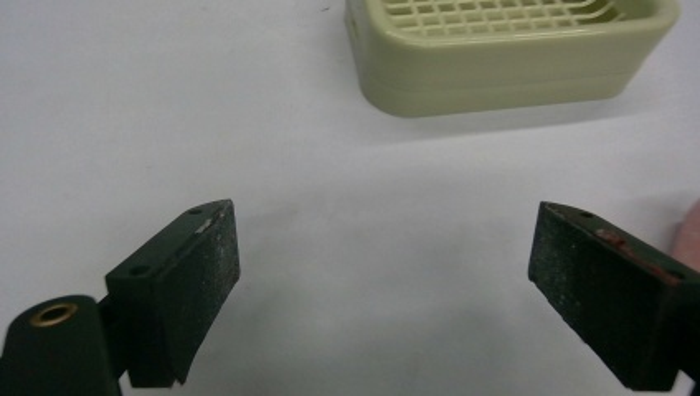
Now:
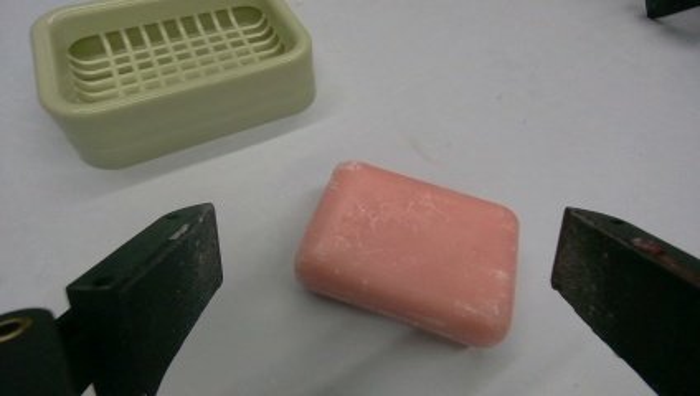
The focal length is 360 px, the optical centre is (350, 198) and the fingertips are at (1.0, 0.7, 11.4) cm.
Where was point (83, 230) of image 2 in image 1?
[372, 177]
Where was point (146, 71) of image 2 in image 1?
[448, 14]
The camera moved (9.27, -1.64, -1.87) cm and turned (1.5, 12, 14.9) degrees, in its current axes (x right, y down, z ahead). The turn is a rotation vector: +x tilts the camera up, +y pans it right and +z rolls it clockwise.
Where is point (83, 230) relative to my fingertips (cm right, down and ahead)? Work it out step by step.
In image 1: (372, 177)
Lens distortion: small
Without the rotation = (372, 177) rotated by (-1.5, -12, -14.9) degrees = (292, 191)
Parallax in x = 292 - 83 = 209 px
Pixels from centre = 292 - 350 = -58 px
Depth = (focal length * move right - pixels from centre * move ahead) / parallax = (360 * 9.27 - (-58) * (-1.87)) / 209 = (3337.2 - 108.46) / 209 = 3228.74 / 209 = 15.4 cm
Right of the camera = (x - centre x) * depth / focal length = (83 - 350) * 15.4 / 360 = -11.4 cm
Down from the camera = (y - centre y) * depth / focal length = (230 - 198) * 15.4 / 360 = 1.4 cm
Offset = (right, down, depth) - fingertips = (-11.4, 1.4, 15.4) - (1.0, 0.7, 11.4) = (-12.4, 0.7, 4.0) cm
Between the fingers? no
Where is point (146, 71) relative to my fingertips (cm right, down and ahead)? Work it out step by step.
In image 1: (448, 14)
Lens distortion: small
Without the rotation = (448, 14) rotated by (-1.5, -12, -14.9) degrees = (323, 21)
Parallax in x = 323 - 146 = 177 px
Pixels from centre = 323 - 350 = -27 px
Depth = (focal length * move right - pixels from centre * move ahead) / parallax = (360 * 9.27 - (-27) * (-1.87)) / 177 = (3337.2 - 50.49) / 177 = 3286.71 / 177 = 18.6 cm
Right of the camera: about -10.7 cm
Down from the camera: about -6.6 cm
Offset = (right, down, depth) - fingertips = (-10.7, -6.6, 18.6) - (1.0, 0.7, 11.4) = (-11.7, -7.3, 7.2) cm
Between the fingers? no
